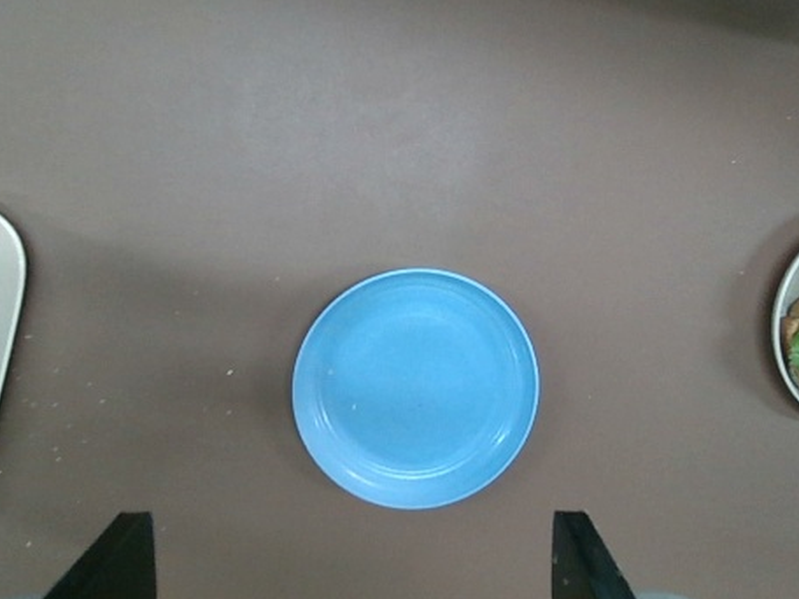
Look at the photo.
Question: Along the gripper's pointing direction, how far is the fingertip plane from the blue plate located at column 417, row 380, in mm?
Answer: 393 millimeters

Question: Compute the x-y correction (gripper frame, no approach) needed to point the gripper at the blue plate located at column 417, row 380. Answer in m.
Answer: right: 0.026 meters; down: 0.064 meters

